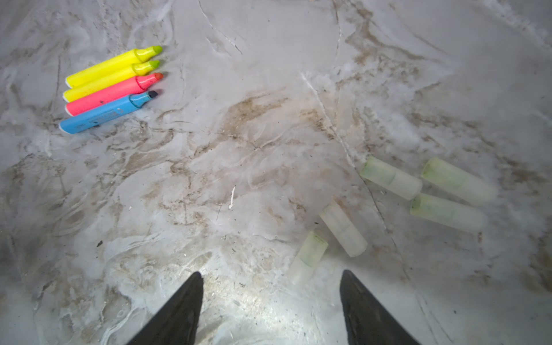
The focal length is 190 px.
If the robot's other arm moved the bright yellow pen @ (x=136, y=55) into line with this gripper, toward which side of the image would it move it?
right
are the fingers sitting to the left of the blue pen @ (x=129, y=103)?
no
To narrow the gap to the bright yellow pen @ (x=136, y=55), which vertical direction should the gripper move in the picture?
up
